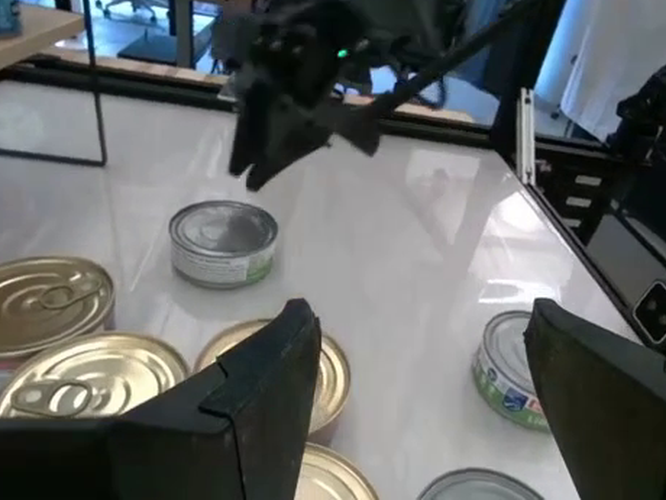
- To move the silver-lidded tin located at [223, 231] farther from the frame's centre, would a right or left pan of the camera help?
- Right.
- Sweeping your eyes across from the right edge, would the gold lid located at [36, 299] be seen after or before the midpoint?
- After.
